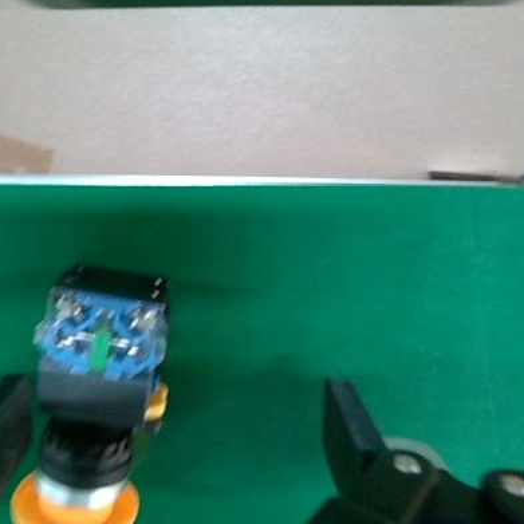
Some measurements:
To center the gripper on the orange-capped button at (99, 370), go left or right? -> Should be left.
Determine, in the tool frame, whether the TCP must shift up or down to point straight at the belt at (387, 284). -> Move up.
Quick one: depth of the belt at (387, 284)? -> Roughly 17.4 cm from the viewpoint.
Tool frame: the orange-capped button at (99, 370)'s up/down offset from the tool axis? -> The orange-capped button at (99, 370) is 2.1 cm up.
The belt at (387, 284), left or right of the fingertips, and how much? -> That's 6.9 cm right.
